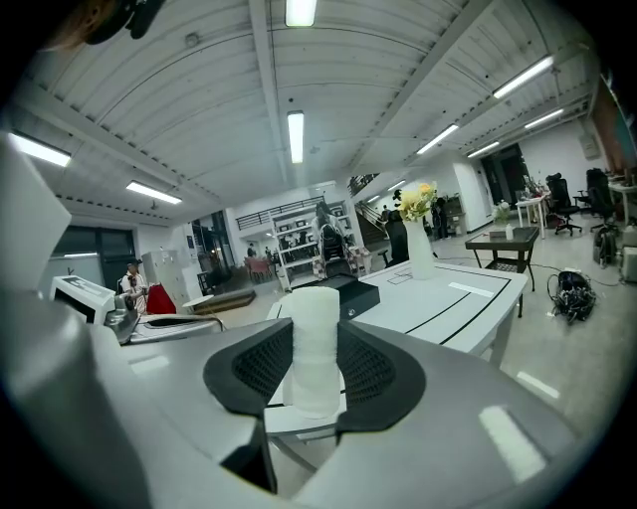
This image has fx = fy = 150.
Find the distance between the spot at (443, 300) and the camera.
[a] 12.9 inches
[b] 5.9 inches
[a]
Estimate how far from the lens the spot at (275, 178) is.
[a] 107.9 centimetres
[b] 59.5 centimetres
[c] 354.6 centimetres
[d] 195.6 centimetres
[c]
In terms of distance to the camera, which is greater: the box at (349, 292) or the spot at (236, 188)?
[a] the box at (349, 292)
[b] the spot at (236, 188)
[b]
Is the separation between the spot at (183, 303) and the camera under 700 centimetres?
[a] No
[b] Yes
[b]
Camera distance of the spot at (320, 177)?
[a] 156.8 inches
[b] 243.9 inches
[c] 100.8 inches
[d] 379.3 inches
[a]
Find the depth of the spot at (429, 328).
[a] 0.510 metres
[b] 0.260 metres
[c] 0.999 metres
[b]
